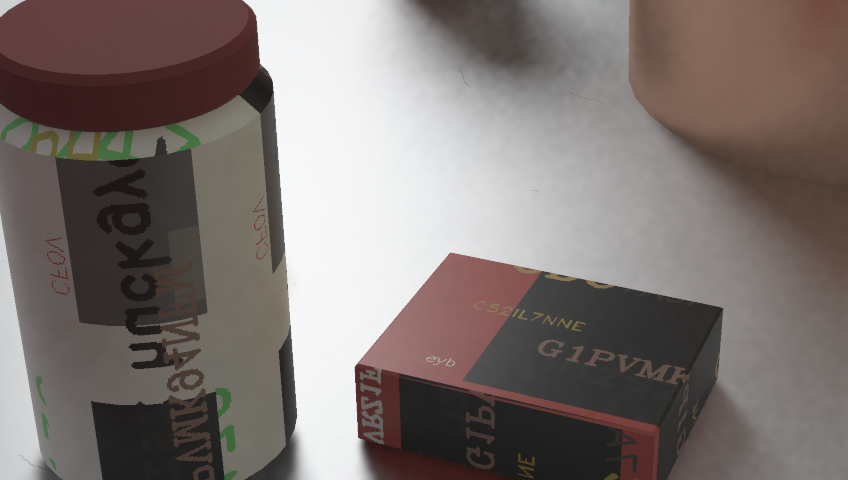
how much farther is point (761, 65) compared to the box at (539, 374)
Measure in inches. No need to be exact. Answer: 5 inches
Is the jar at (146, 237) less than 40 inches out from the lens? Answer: yes
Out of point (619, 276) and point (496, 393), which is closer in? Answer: point (496, 393)
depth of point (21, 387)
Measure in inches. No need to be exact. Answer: 20 inches
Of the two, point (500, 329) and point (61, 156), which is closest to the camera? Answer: point (61, 156)
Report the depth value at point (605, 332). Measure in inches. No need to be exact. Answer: 19 inches
